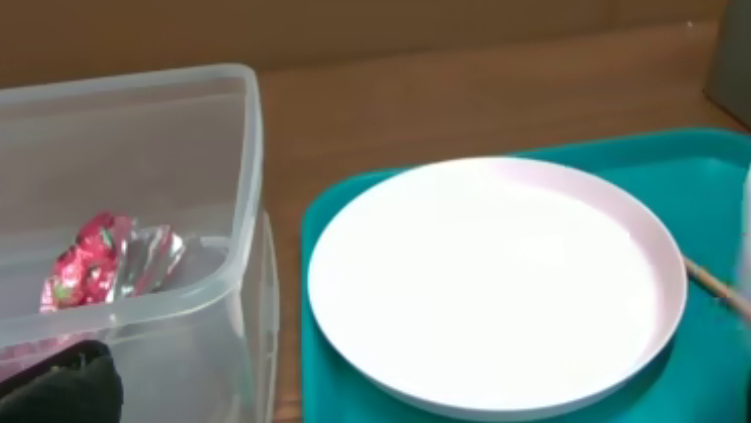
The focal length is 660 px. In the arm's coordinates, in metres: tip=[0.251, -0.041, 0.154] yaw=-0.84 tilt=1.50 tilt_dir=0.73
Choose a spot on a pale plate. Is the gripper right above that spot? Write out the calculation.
Pale plate: pixel (494, 284)
Where the gripper would land: below the picture
Offset right in the picture ≈ 0.025 m
Offset up in the picture ≈ 0.191 m
Picture right, in the arm's axes = (cos(yaw), sin(yaw)) = (cos(-0.84), sin(-0.84)) = (0.667, -0.745)
Picture up, in the arm's axes = (-sin(yaw), cos(yaw)) = (0.745, 0.667)
Move = offset right · picture right + offset up · picture up = 0.025 · (0.667, -0.745) + 0.191 · (0.745, 0.667) = (0.159, 0.109) m
New position = tip + move = (0.251, -0.041) + (0.159, 0.109) = (0.410, 0.068) m
Distance to move = √(0.159² + 0.109²) = 0.193 m
Lined up (within 0.02 m)? 0.193 ≥ 0.02, so no
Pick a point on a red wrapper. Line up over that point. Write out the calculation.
Red wrapper: pixel (94, 262)
Where the gripper would land: below the picture
Offset right in the picture ≈ -0.178 m
Offset up in the picture ≈ 0.190 m
Picture right, in the arm's axes = (cos(yaw), sin(yaw)) = (cos(-0.84), sin(-0.84)) = (0.667, -0.745)
Picture up, in the arm's axes = (-sin(yaw), cos(yaw)) = (0.745, 0.667)
Move = offset right · picture right + offset up · picture up = -0.178 · (0.667, -0.745) + 0.190 · (0.745, 0.667) = (0.023, 0.259) m
New position = tip + move = (0.251, -0.041) + (0.023, 0.259) = (0.274, 0.218) m
Distance to move = √(0.023² + 0.259²) = 0.260 m
Already lined up (within 0.02 m)? 0.260 ≥ 0.02, so no
